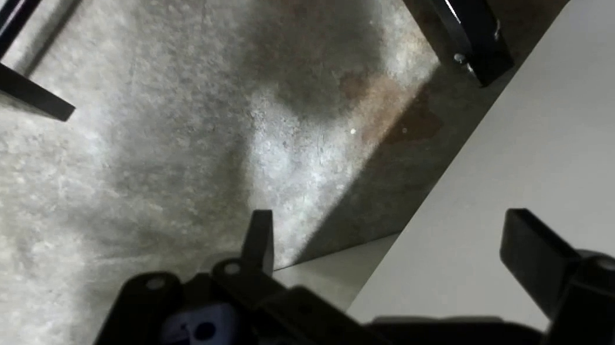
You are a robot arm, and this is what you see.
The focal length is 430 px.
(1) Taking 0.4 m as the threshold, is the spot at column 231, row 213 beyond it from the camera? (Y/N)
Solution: Y.
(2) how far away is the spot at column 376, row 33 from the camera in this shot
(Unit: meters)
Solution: Roughly 0.934 m.
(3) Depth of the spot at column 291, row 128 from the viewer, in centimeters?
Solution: Roughly 91.9 cm.
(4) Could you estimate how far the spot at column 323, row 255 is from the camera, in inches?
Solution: Roughly 37.3 in.
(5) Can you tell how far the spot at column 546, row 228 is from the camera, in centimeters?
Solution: Roughly 13.8 cm.
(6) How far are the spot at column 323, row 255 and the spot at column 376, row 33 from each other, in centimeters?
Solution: Roughly 49.9 cm.
